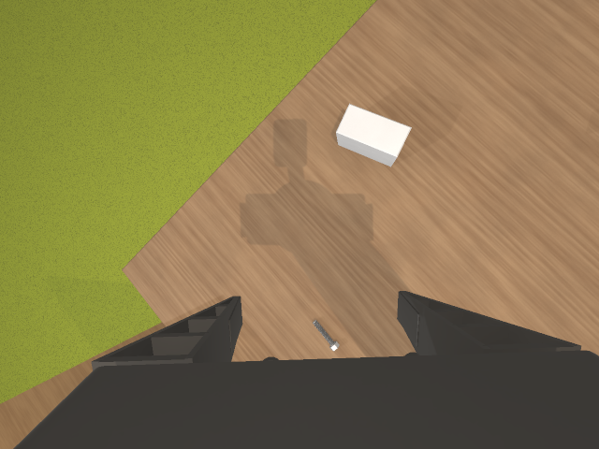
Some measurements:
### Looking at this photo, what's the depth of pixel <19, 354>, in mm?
1397 mm.

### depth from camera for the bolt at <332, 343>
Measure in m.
0.298 m.

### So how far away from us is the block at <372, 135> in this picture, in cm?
25.4 cm.

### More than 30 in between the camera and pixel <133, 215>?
Yes.

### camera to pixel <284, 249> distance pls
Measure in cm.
31.5 cm.

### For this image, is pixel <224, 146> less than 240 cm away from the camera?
Yes.

